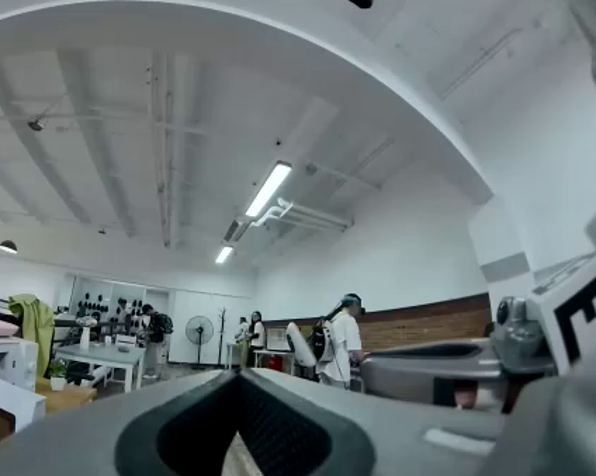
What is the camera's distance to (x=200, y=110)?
2098 mm

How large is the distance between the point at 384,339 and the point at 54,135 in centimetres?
545.4

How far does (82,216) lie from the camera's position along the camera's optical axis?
346.9 cm

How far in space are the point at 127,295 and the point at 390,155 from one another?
6214mm

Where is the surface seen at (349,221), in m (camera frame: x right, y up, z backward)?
(0.801, 0.267, -3.447)

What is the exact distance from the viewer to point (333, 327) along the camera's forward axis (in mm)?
1862

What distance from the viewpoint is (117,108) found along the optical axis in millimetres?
1784

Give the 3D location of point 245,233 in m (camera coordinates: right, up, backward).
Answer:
(-1.131, 0.107, -4.555)

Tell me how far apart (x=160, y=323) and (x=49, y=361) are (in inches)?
119.55

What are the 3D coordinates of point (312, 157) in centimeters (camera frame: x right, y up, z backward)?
(21.6, 104.5, -282.1)

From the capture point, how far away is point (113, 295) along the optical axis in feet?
12.953

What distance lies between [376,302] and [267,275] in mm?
3121

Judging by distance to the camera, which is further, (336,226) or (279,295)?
(279,295)

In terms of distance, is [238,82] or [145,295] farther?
[145,295]

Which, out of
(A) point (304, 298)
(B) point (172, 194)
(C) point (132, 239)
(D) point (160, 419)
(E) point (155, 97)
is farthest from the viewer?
(C) point (132, 239)

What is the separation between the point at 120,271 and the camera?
4154 millimetres

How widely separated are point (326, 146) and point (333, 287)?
6.878ft

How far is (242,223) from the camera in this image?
3312 millimetres

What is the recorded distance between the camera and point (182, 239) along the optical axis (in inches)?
193.17

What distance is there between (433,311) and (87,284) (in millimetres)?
6950

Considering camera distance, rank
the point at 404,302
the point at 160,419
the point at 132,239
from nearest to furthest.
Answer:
the point at 160,419 → the point at 404,302 → the point at 132,239

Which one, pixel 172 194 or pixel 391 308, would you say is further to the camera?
pixel 172 194

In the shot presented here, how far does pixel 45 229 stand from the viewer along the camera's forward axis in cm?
314.4
